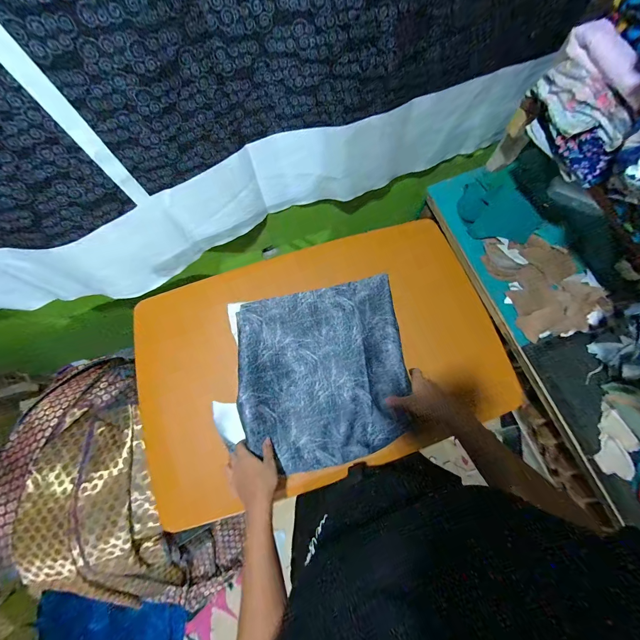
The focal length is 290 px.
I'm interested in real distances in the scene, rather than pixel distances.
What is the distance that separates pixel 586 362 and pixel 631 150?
1.577ft

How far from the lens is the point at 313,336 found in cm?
60.7

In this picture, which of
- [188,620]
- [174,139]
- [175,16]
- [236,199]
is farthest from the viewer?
[188,620]

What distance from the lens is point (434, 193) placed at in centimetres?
83.5

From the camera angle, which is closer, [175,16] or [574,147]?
[175,16]

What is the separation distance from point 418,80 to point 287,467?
80.5cm

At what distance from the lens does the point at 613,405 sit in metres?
0.652

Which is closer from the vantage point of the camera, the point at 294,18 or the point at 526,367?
the point at 294,18

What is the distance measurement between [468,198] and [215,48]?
712mm

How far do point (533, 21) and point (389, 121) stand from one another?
29.8 centimetres

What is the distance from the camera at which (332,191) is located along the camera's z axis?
2.655ft

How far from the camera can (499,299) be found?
2.485 feet

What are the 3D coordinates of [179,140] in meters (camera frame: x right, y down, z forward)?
(-0.246, -0.313, 0.502)

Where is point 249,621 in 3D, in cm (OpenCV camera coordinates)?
(-8.4, 35.8, 34.2)

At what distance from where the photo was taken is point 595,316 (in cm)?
70.4

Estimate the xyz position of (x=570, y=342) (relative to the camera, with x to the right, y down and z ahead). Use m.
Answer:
(0.615, 0.055, 0.707)

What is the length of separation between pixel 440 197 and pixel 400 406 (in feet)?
2.095

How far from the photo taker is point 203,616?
1.086 metres

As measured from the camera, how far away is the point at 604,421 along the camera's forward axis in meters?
0.650

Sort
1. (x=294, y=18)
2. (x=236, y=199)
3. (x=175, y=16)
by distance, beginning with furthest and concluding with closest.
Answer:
(x=236, y=199) → (x=294, y=18) → (x=175, y=16)

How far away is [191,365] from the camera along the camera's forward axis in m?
0.714

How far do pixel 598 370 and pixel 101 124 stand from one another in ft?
3.579

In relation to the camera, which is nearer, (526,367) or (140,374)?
(140,374)
